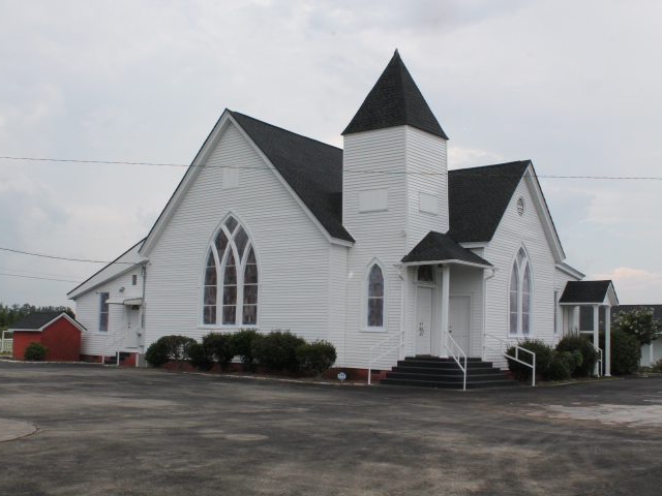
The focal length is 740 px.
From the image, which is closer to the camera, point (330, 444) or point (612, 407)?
point (330, 444)

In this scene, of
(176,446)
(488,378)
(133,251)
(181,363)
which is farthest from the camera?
(133,251)

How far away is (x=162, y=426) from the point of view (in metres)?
10.9

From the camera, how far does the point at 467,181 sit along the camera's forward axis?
26.8 meters

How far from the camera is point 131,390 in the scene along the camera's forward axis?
56.2 ft

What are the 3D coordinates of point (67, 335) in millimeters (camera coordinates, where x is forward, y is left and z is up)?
(33046, 11817, -3922)

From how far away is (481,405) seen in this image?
15559 mm

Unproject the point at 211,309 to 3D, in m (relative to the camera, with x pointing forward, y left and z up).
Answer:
(26.35, 4.28, -2.20)

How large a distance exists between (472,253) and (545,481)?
16.1 m

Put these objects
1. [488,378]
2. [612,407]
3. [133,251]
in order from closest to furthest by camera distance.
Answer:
[612,407]
[488,378]
[133,251]

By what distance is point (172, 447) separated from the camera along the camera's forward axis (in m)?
8.96

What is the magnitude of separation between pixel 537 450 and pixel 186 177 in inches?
778

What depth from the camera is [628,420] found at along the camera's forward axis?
1340 cm

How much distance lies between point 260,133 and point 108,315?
39.0 feet

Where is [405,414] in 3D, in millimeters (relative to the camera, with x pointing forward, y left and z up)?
(13408, -1365, -3040)

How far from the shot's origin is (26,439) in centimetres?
925

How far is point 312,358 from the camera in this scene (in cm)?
2189

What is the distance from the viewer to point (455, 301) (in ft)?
78.3

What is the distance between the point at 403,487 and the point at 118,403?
829cm

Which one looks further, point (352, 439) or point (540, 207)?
point (540, 207)

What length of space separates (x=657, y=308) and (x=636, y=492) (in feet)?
144

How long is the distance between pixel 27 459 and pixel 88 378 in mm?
12885

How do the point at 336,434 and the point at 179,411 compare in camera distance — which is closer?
the point at 336,434
